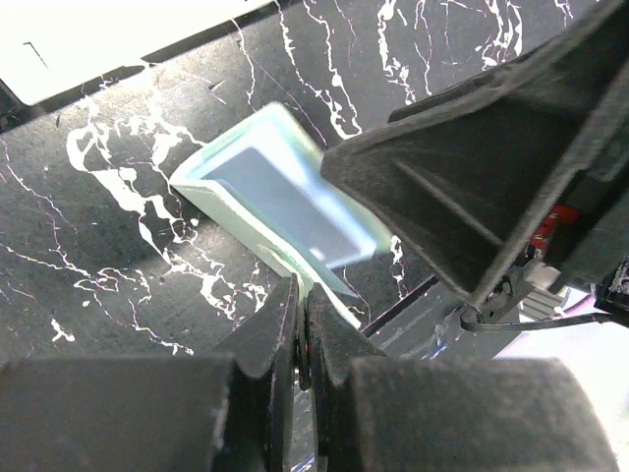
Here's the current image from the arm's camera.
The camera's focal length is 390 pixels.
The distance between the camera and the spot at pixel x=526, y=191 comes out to 4.2in.
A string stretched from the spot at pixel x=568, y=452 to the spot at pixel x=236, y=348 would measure 2.4in.
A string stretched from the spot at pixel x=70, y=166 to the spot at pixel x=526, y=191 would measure 7.7in.
